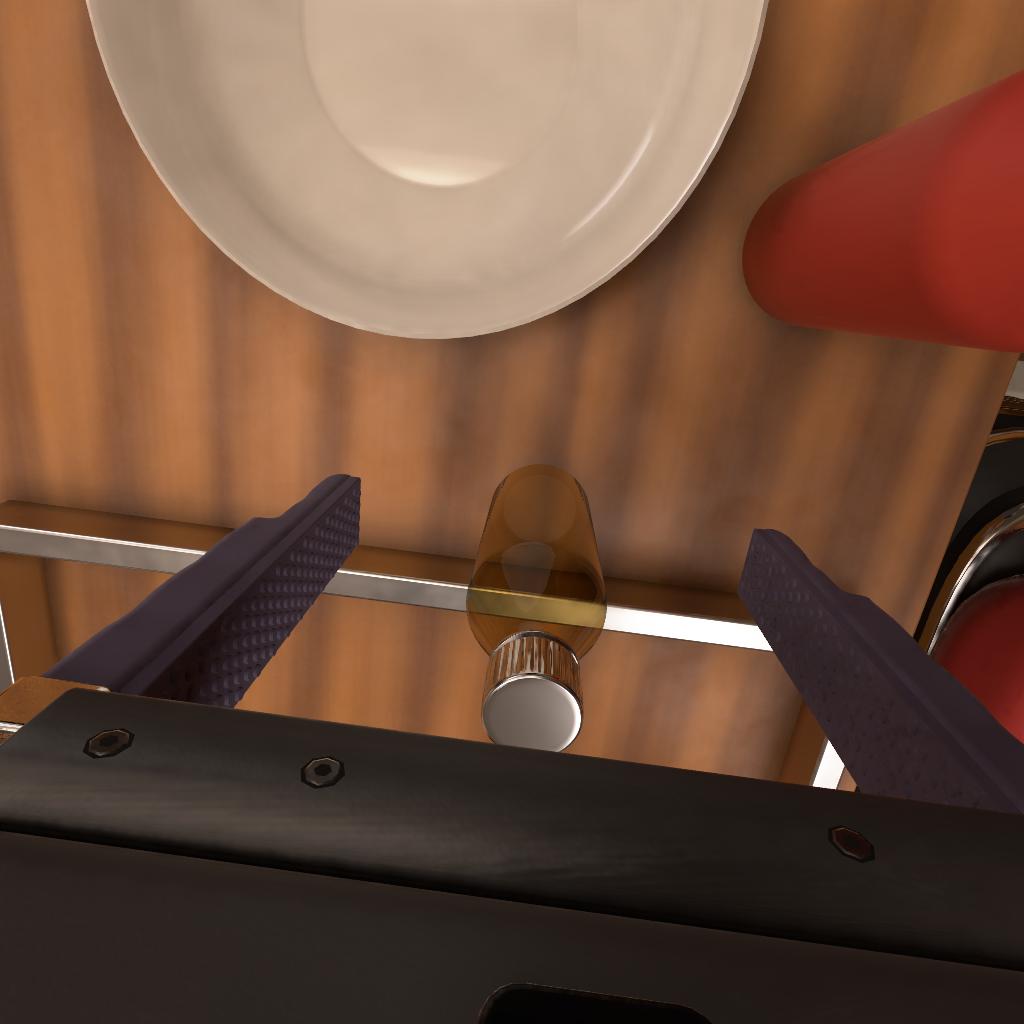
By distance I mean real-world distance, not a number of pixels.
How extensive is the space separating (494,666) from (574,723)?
2.5cm

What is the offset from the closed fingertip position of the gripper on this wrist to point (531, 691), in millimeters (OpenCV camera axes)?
(-8, 36, -55)

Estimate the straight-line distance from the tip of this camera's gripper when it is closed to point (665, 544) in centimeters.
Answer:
11.9

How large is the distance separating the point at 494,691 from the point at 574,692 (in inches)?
0.77

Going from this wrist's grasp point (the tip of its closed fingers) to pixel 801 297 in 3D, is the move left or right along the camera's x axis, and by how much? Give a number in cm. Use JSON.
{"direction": "right", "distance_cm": 8.6}

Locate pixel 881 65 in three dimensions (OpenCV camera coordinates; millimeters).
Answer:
(142, -171, 239)

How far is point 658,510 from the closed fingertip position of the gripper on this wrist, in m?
0.11

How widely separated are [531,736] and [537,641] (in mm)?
24

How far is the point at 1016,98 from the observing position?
122 millimetres

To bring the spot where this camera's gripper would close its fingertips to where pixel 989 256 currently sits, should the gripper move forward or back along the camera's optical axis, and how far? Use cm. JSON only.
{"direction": "back", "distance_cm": 8.2}

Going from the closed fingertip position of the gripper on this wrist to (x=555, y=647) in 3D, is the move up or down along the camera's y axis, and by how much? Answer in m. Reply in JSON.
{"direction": "down", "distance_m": 0.028}

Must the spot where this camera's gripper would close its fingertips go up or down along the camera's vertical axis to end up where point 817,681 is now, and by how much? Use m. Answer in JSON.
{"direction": "down", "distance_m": 0.032}

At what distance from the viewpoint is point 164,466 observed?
12.18 inches

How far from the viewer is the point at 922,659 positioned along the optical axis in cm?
13.2

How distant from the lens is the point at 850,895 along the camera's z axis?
6.2 centimetres

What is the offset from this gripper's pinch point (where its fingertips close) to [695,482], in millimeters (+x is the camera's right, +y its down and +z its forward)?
(74, -22, 90)

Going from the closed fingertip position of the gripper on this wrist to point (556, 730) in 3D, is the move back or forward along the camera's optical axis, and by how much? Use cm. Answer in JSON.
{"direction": "back", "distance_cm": 5.2}

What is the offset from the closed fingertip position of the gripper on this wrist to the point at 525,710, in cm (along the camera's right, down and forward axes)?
(-1.0, 4.1, -5.3)

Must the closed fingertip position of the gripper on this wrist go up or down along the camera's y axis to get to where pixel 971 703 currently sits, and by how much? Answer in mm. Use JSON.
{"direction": "down", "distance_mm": 28}

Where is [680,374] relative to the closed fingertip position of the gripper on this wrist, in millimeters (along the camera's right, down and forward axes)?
(63, -70, 73)
